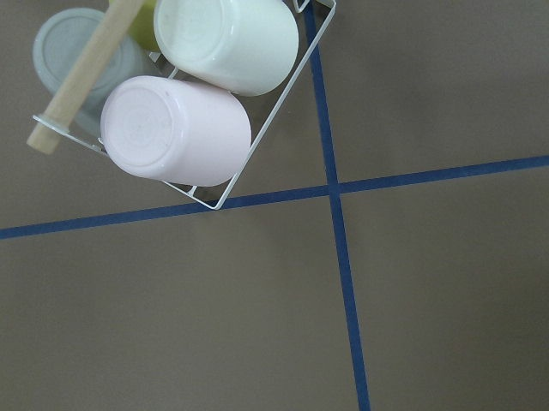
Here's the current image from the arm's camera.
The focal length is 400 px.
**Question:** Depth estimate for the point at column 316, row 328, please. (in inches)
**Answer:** The point at column 316, row 328 sits about 14.3 inches away.

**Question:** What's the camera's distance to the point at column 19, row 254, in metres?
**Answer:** Roughly 0.388 metres from the viewpoint.

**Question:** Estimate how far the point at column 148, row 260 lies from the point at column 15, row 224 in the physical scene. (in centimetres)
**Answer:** That's roughly 14.0 centimetres.

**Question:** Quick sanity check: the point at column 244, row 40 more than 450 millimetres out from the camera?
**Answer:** No.

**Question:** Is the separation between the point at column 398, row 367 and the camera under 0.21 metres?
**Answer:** No.

